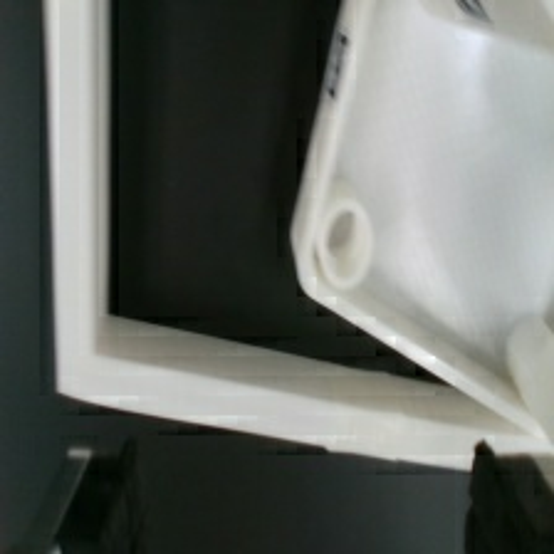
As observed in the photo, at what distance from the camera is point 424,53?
0.24 m

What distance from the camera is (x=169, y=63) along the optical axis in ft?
0.76

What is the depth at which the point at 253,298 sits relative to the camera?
269mm

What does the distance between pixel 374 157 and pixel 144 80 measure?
0.14 metres

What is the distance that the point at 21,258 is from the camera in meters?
0.25

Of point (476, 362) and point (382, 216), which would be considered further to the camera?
point (476, 362)

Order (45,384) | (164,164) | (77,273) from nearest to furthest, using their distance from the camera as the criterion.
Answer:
1. (77,273)
2. (164,164)
3. (45,384)

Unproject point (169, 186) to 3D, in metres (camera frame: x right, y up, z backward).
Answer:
(-0.070, 0.030, -0.246)

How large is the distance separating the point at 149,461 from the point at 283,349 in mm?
109

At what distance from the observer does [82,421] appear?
0.905ft

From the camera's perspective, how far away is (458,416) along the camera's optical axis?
279 mm

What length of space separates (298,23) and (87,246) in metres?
0.14

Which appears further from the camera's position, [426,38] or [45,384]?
[45,384]

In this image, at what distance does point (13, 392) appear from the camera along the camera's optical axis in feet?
0.87

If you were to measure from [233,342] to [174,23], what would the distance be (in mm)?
122

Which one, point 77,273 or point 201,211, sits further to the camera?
point 201,211

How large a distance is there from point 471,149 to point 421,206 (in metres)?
0.04

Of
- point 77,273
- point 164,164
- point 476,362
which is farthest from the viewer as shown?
point 476,362

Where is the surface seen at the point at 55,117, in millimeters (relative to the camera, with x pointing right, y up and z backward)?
(-117, 45, -203)

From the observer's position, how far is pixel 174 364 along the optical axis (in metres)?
0.25

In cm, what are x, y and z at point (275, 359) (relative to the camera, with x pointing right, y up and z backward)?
(-0.4, -3.4, -27.4)

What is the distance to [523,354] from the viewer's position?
0.29 m

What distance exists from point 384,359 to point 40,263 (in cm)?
23.7
